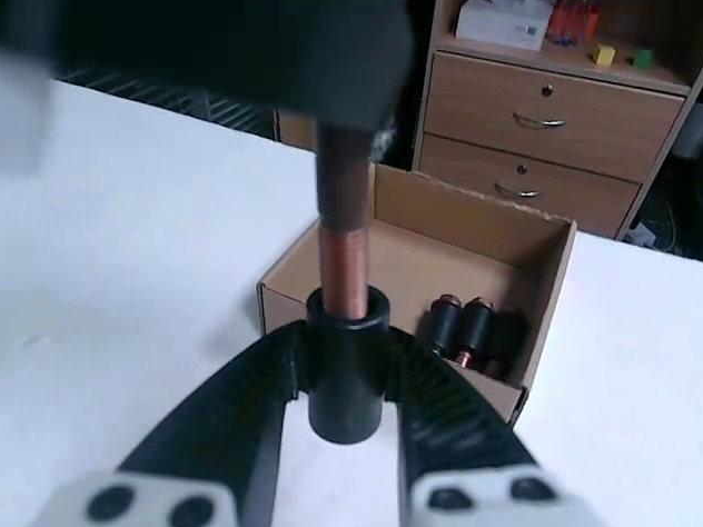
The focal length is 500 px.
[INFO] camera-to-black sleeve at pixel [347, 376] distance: 11.5 cm
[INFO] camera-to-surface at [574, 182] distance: 114.3 cm
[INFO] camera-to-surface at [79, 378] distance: 28.8 cm
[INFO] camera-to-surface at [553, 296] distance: 28.3 cm
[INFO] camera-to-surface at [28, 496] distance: 23.8 cm
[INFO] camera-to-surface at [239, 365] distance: 11.1 cm
